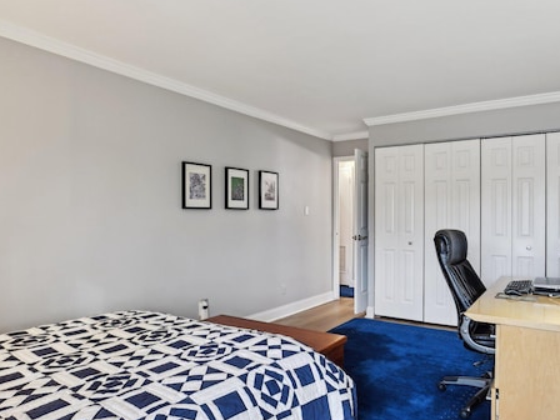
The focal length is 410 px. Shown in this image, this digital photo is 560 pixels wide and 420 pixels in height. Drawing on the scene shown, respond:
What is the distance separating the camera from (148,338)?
2186mm

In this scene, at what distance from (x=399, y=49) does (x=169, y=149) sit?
2.05m

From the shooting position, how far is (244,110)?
430 centimetres

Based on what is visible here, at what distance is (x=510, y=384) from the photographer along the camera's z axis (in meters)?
1.69

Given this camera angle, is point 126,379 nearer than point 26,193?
Yes

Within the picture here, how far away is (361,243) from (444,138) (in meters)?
1.59

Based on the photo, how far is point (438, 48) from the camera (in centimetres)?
270

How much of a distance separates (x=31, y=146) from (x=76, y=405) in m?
1.98

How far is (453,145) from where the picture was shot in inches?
163

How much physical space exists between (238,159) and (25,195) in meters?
1.94

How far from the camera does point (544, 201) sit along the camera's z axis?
3611 mm

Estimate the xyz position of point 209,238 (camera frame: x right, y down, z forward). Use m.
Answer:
(-0.65, 0.27, 3.94)

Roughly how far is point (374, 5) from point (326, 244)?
368 centimetres

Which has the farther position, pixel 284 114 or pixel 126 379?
pixel 284 114

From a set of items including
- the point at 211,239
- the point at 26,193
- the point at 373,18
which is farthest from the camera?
the point at 211,239

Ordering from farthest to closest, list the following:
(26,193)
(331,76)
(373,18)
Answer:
1. (331,76)
2. (26,193)
3. (373,18)

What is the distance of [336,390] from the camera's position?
1.87 meters

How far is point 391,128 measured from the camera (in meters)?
4.57

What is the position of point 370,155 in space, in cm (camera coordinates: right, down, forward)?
(109, -64, 475)

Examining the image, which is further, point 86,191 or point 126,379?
point 86,191

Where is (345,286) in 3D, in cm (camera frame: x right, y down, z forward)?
(113, 131, 677)

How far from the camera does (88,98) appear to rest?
122 inches

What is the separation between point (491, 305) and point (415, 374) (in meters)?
1.22
